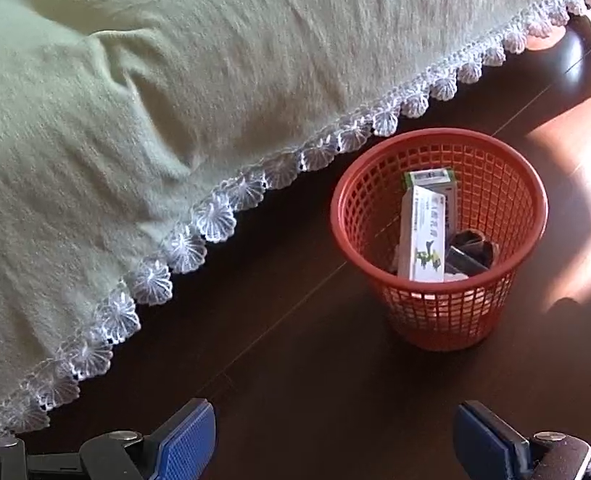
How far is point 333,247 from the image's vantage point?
0.714m

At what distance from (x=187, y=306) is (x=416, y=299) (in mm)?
334

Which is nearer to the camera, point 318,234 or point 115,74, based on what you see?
point 115,74

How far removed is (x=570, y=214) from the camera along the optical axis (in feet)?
2.260

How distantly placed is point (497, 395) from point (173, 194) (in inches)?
15.86

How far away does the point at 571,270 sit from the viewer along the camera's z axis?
25.19 inches

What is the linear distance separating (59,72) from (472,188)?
1.442 ft

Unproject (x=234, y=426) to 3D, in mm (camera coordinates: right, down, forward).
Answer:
(-70, 206, 600)

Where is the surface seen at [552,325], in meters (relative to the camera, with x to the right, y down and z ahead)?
(0.300, 0.097, 0.603)

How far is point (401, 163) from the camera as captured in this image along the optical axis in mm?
598

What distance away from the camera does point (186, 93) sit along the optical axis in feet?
1.620

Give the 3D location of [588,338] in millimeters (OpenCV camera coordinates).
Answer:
(338, 111, 580)

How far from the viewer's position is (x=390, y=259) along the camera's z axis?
2.078ft

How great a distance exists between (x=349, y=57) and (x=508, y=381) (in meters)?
0.402

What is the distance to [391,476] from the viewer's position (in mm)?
523

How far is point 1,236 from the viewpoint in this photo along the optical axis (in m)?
0.428

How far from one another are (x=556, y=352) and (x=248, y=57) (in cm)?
46.0

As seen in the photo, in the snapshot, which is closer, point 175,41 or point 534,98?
point 175,41

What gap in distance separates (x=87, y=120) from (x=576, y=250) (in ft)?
1.911

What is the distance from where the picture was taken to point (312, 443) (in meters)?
0.566
